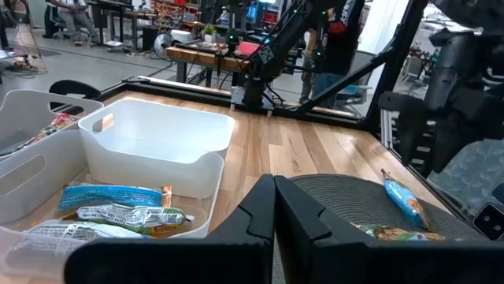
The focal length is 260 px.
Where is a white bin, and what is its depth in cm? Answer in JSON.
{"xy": [27, 115], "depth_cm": 40.2}
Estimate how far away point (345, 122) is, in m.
0.707
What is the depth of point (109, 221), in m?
0.253
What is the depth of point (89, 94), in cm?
55.2
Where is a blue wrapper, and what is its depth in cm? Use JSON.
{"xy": [83, 194], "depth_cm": 28.6}
